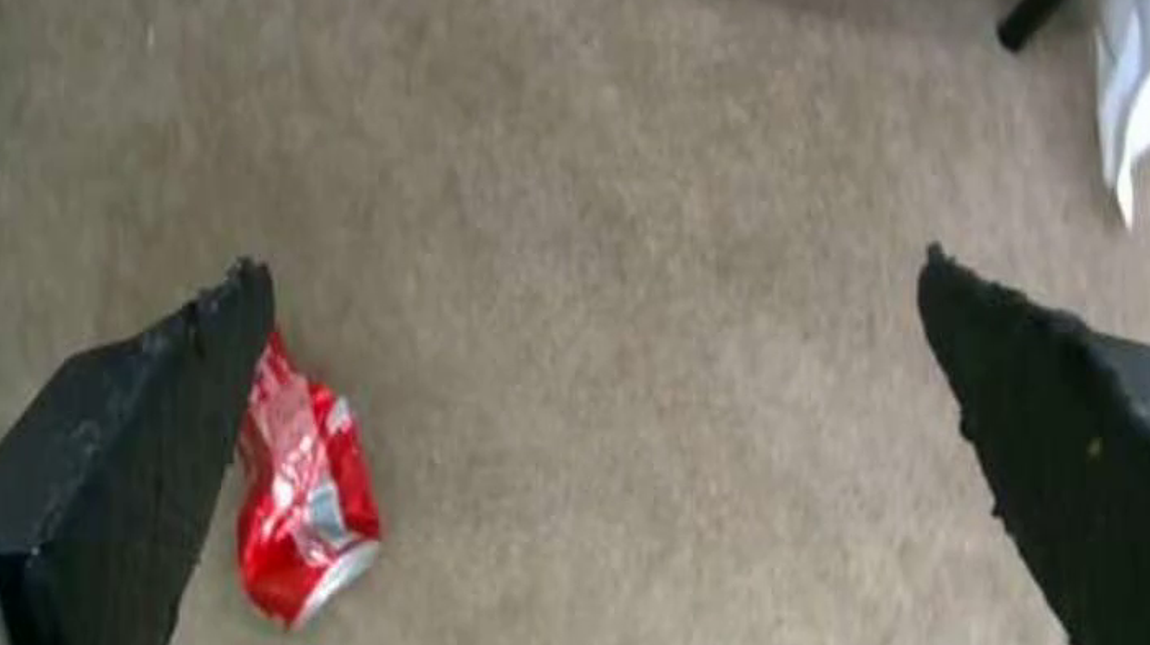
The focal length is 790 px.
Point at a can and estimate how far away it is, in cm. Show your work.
Location: (303, 490)
Opposite edges: (248, 479), (371, 479)
Span in pixels = 371 - 248 = 123 px
True span ≈ 6.4 cm
Depth = focal length * true span / span in pixels = 790 * 6.4 / 123 = 41.1 cm
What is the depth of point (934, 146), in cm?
61.7
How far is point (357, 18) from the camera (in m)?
0.554
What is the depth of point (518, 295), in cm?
51.5
